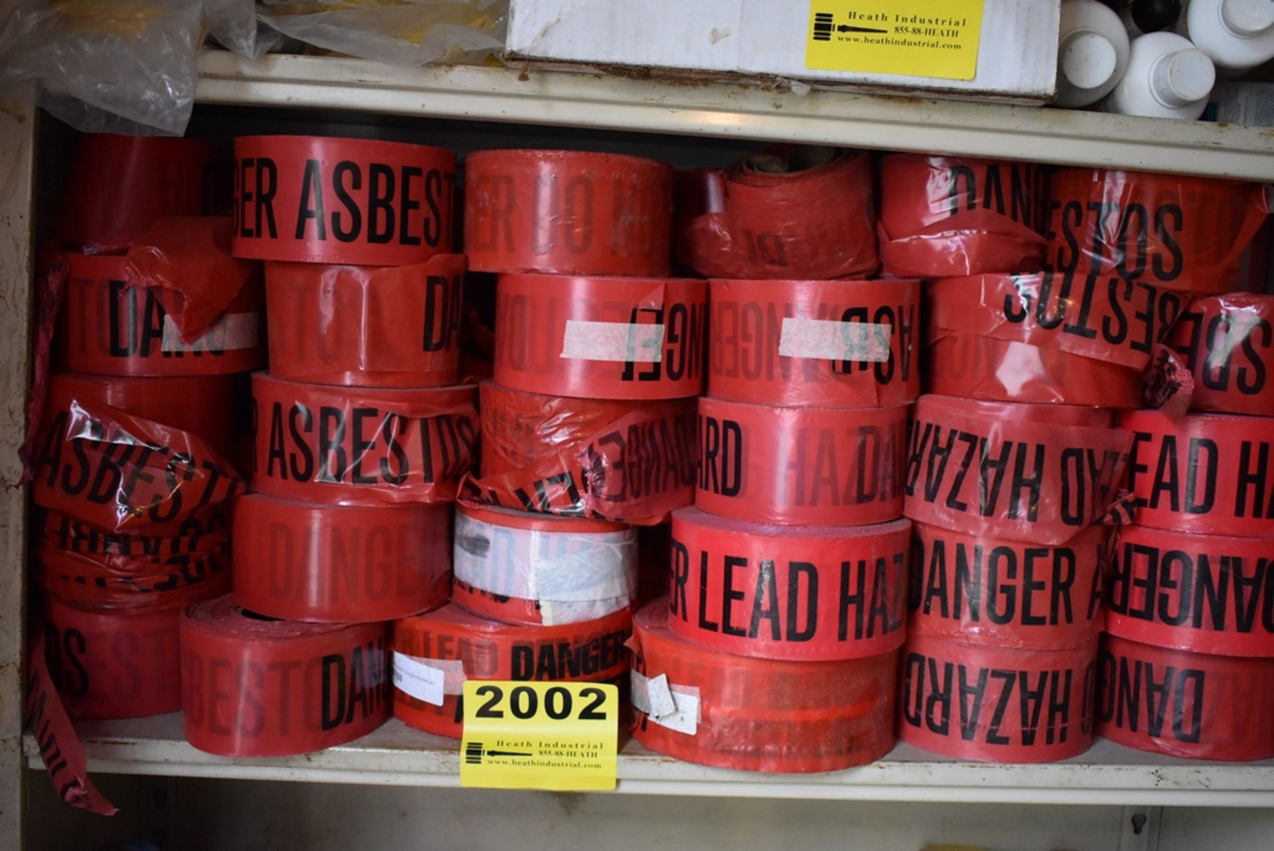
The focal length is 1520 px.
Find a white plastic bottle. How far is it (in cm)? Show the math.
Location: (1163, 79)
Opposite edges: (1106, 98), (1211, 65)
Apparent span = √((1211 - 1106)² + (98 - 65)²) = 110 px
True span ≈ 6.5 cm
Depth = focal length × true span / apparent span = 1520 × 6.5 / 110 = 89.8 cm
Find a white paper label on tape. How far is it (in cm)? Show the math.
Location: (835, 340)
Opposite edges: (779, 336), (888, 343)
Apparent span = √((888 - 779)² + (343 - 336)²) = 109 px
True span ≈ 6.5 cm
Depth = focal length × true span / apparent span = 1520 × 6.5 / 109 = 90.6 cm
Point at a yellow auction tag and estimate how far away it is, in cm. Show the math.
Location: (539, 735)
Opposite edges: (464, 735), (618, 735)
Apparent span = 618 - 464 = 154 px
True span ≈ 9.3 cm
Depth = focal length × true span / apparent span = 1520 × 9.3 / 154 = 91.8 cm
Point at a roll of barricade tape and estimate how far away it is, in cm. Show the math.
Location: (758, 703)
Opposite edges: (634, 683), (891, 726)
Apparent span = √((891 - 634)² + (726 - 683)²) = 261 px
True span ≈ 15.6 cm
Depth = focal length × true span / apparent span = 1520 × 15.6 / 261 = 90.9 cm
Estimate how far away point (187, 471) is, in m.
0.928
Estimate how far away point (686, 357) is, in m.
0.932
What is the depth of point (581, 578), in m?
0.940
